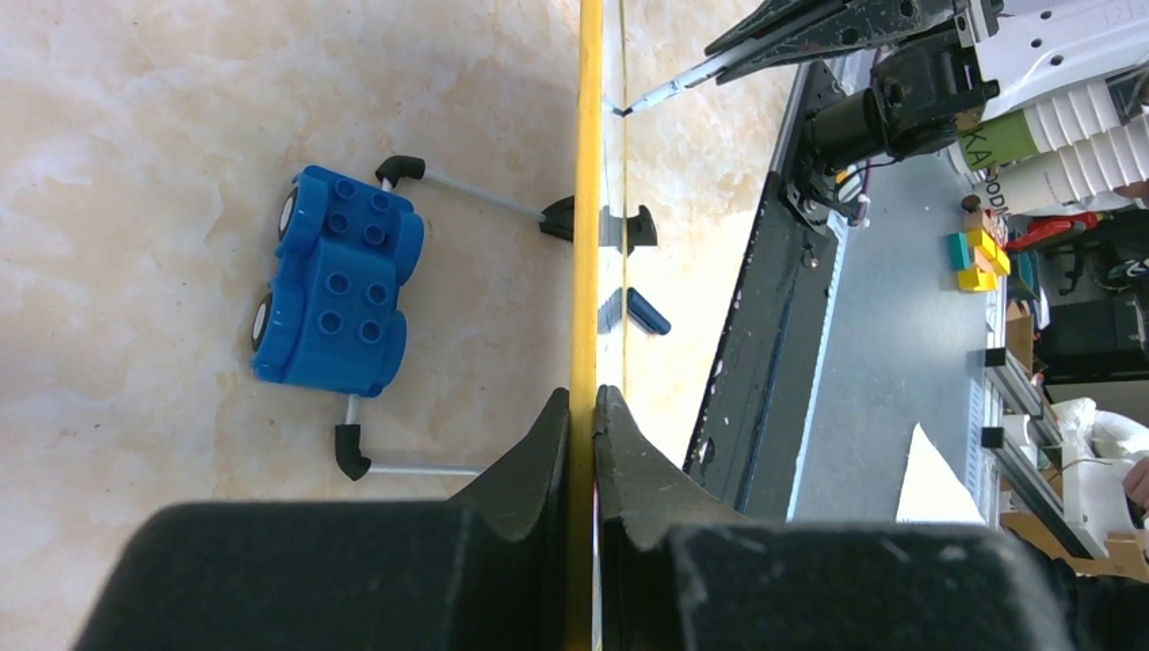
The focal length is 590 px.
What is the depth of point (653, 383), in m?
0.396
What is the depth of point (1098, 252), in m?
3.667
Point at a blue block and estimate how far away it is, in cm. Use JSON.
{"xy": [328, 342], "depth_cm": 23.0}
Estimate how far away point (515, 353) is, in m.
0.328
